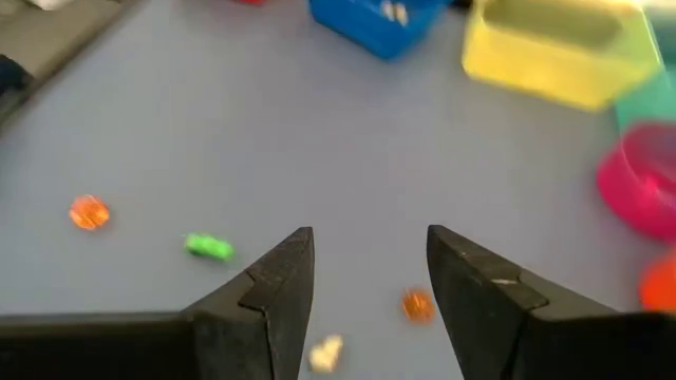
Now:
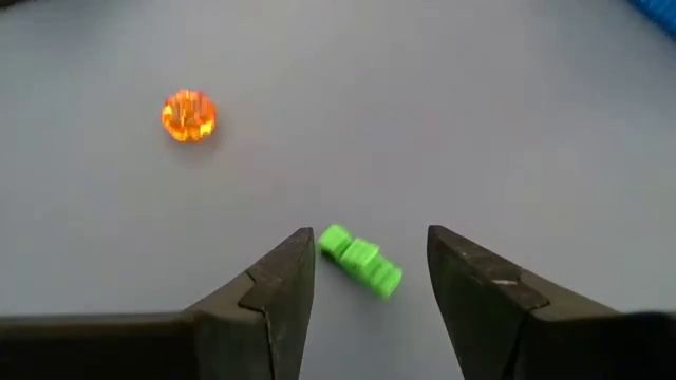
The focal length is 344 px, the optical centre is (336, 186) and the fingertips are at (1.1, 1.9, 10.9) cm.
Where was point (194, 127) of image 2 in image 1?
[94, 220]
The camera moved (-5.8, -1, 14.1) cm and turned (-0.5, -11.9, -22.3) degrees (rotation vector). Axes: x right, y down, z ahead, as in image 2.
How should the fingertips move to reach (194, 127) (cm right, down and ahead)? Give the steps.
Match in image 1: (94, 220)
Lens distortion: small, but the shift is too small to rely on once the turn is undone
Estimated depth ≈ 15.1 cm
Right of the camera = (x − centre x) × depth ÷ focal length = (194 − 336) × 15.1 ÷ 344 = -6.2 cm
Down from the camera = (y − centre y) × depth ÷ focal length = (127 − 186) × 15.1 ÷ 344 = -2.6 cm
From the fingertips = (right, down, depth) − fingertips = (-6.2, -2.6, 15.1) − (1.1, 1.9, 10.9) = (-7.3, -4.5, 4.2) cm
If I closed now, would that point be between the fingertips? no
